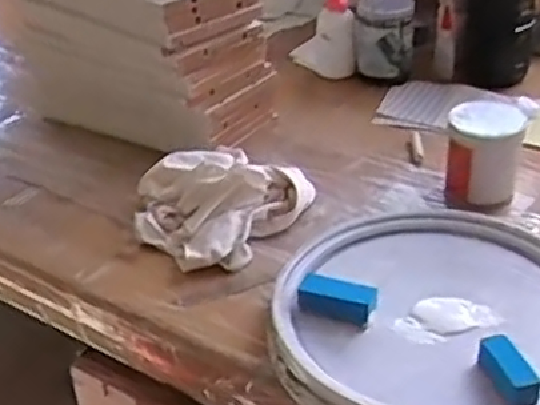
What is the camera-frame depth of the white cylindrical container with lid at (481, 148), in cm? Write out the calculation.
Opposite edges: (486, 99), (486, 211)
True span across the view ≈ 12.8 cm
Span in pixels = 211 − 99 = 112 px
Focal length ≈ 810 px
Distance from the camera = focal length × true span ÷ span in pixels = 810 × 12.8 ÷ 112 = 92.6 cm
